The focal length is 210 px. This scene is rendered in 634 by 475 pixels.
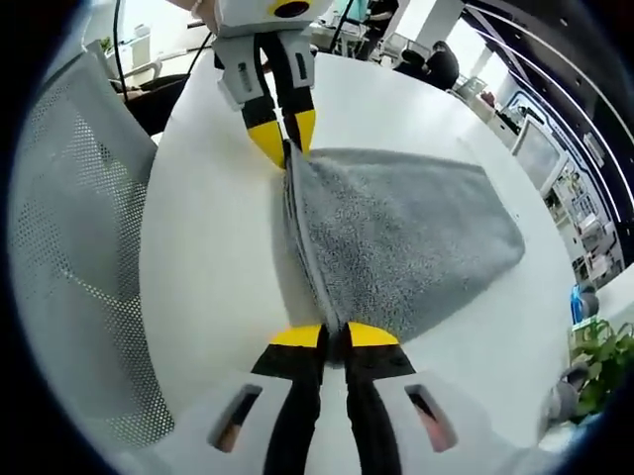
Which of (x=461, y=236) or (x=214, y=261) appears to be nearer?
(x=214, y=261)

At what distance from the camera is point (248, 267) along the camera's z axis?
133mm

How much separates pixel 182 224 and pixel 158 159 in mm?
96

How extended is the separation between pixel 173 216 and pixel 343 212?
13.9cm

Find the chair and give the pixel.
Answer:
(69, 257)

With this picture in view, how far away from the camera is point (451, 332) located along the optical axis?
0.473 ft

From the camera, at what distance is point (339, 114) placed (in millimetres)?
267

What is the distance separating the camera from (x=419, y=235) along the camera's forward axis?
0.176m

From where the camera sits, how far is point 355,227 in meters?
0.161

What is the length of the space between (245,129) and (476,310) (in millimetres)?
317

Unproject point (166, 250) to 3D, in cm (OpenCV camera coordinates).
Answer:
(-11.9, 1.4, 12.0)

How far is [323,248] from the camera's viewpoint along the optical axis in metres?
0.146

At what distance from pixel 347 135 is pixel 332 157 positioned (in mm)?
65

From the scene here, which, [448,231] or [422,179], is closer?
[448,231]

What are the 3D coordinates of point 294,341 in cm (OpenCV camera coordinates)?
(-1.5, 5.0, 8.5)

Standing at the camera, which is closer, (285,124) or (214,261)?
(214,261)

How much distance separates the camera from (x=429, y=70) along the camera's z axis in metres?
1.514

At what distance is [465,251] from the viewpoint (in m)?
0.183
